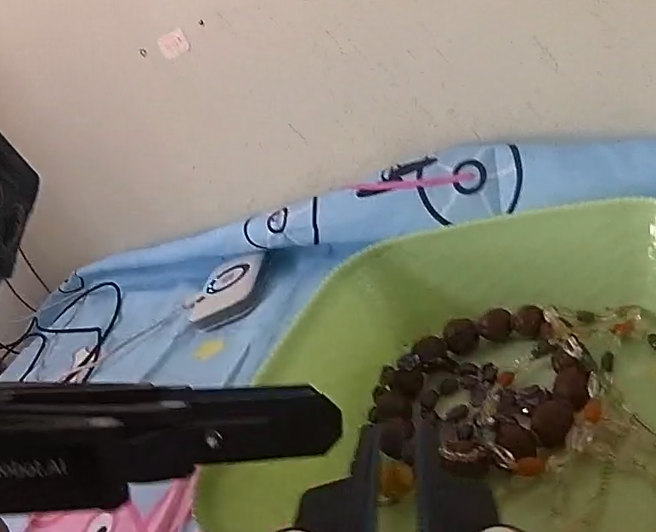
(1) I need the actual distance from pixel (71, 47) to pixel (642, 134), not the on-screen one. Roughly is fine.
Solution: approximately 51 centimeters
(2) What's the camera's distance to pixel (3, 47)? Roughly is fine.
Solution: approximately 50 centimeters
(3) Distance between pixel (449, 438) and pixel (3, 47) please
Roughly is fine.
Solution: approximately 64 centimeters
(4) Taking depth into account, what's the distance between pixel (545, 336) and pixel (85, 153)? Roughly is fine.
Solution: approximately 53 centimeters
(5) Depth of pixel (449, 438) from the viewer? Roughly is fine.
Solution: approximately 19 centimeters
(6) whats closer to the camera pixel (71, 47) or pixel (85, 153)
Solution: pixel (71, 47)
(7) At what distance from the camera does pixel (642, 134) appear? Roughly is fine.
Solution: approximately 27 centimeters
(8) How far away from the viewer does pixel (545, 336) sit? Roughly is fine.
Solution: approximately 21 centimeters
